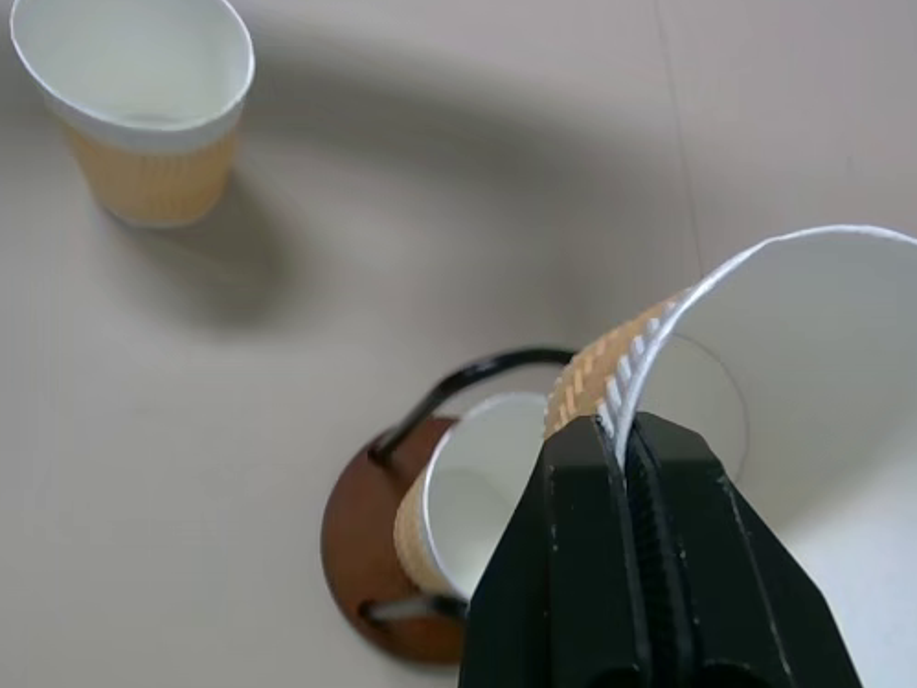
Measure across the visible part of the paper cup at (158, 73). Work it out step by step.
Actual size ≈ 7.3 cm
Opposite edges: (61, 126), (243, 27)
Size in pixels = √((243 − 61)² + (126 − 27)²) = 207 px
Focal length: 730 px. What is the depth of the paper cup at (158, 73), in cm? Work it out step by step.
Depth = focal length × actual size / size in pixels = 730 × 7.3 / 207 = 25.7 cm
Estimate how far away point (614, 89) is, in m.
0.455
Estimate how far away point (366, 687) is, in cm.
28.8
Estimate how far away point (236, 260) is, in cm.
32.3
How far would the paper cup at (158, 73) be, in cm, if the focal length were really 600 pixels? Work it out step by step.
Depth = focal length × actual size / size in pixels = 600 × 7.3 / 207 = 21.2 cm
